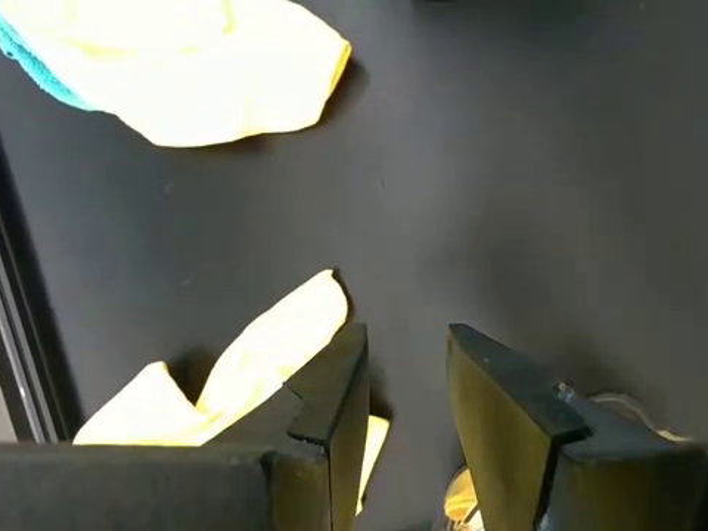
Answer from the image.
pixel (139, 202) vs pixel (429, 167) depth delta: 6.3 centimetres.
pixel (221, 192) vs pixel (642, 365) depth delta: 7.1 centimetres.
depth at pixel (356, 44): 33.1 centimetres.
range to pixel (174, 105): 33.4 centimetres.
